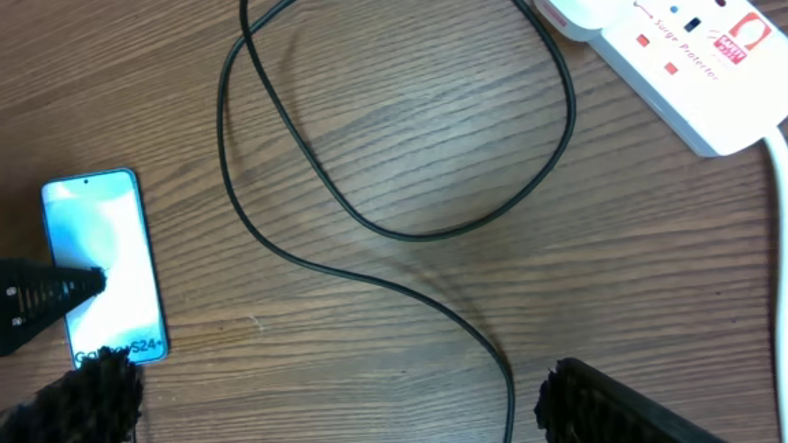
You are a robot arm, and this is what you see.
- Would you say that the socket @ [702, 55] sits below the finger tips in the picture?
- no
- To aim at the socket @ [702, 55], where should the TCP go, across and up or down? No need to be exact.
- 8 in right, then 2 in up
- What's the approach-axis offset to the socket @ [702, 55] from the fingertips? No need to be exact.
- 7 in
